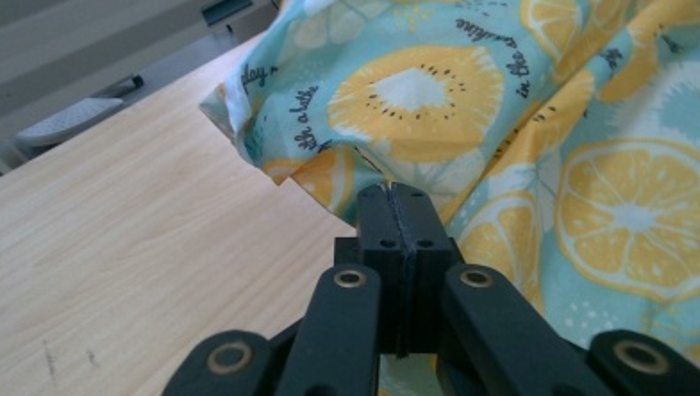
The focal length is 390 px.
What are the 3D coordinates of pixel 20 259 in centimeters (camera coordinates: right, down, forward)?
(-26.1, 4.9, 30.4)

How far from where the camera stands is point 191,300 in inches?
9.56

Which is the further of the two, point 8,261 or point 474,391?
point 8,261

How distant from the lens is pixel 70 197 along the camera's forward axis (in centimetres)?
35.3

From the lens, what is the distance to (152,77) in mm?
1992

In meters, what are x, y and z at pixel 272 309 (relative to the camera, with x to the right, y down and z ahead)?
(-0.046, 0.065, 0.227)

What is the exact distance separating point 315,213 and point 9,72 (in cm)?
128.4

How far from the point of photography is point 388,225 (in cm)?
9.1

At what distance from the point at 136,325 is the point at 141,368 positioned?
0.031 meters

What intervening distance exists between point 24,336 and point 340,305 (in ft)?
0.945

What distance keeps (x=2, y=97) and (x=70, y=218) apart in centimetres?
111.1

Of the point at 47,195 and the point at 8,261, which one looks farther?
the point at 47,195

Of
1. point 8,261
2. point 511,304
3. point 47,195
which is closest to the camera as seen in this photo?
point 511,304

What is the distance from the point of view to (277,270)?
0.810 ft

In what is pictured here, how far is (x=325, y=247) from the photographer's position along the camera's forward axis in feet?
0.824

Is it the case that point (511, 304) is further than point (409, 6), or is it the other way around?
point (409, 6)

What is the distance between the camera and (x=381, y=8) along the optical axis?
138 millimetres

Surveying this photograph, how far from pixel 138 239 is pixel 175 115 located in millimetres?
182

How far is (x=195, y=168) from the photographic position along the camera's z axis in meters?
0.344

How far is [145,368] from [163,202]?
14.4cm

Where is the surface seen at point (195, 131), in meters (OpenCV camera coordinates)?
(-0.157, -0.068, 0.392)

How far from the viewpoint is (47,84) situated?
3.794 ft

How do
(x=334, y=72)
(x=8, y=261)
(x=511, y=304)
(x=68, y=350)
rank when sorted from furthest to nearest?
(x=8, y=261), (x=68, y=350), (x=334, y=72), (x=511, y=304)
